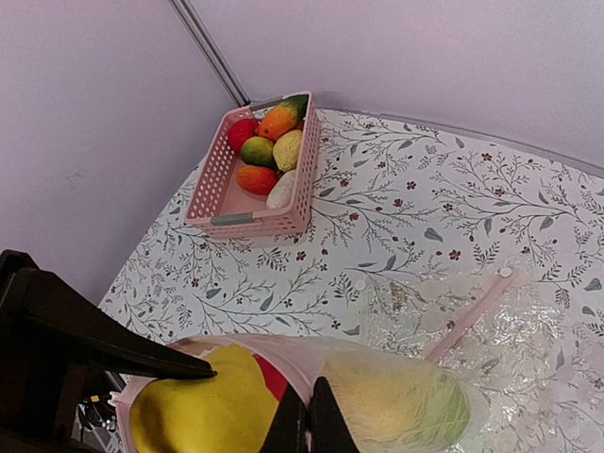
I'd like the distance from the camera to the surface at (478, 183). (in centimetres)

about 45.9 centimetres

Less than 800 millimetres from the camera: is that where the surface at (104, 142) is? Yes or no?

yes

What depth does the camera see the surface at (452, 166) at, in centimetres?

about 49.4 centimetres

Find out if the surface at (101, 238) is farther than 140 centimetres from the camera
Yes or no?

no

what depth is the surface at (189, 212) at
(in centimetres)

about 54.2 centimetres

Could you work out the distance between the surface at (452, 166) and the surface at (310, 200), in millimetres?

about 252 millimetres

